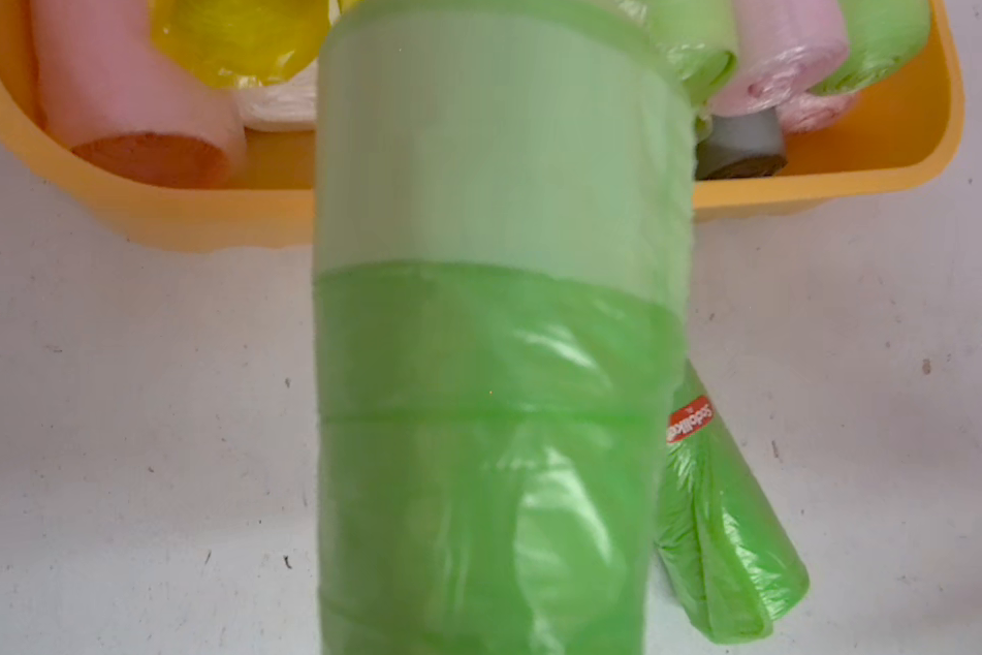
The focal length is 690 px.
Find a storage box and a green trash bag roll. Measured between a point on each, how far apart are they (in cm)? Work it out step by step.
Storage box: at (896, 135), depth ≈ 29.1 cm
Green trash bag roll: at (504, 139), depth ≈ 6.5 cm
Gap across the image ≈ 19.2 cm
Depth gap = 29.1 - 6.5 = 22.6 cm
Straight-line distance = √(gap across the image² + depth gap²) = √(19.2² + 22.6²) = 29.7 cm
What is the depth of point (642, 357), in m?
0.069
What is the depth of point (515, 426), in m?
0.064
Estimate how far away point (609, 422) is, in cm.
6.7
